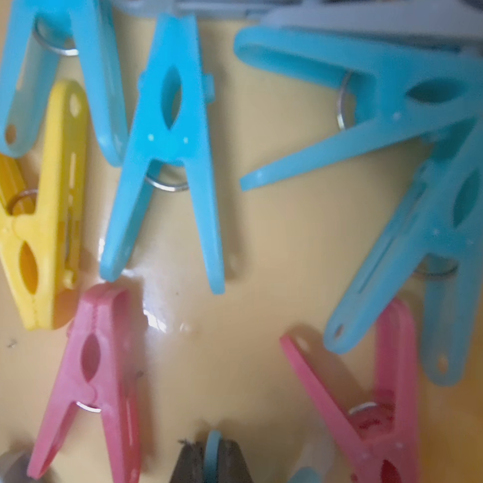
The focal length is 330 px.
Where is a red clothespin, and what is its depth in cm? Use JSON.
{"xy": [373, 433], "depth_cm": 8.3}
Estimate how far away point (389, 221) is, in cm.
8.0
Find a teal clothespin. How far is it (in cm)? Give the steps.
Position in the image: (59, 6)
Edge pixels: (4, 48), (118, 58)
Size in the image = √((118 − 4)² + (58 − 48)²) = 114 px
Actual size ≈ 2.4 cm
Distance = focal length × actual size ÷ size in the image = 330 × 2.4 ÷ 114 = 6.9 cm
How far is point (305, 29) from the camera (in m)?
0.067
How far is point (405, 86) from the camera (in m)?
0.067
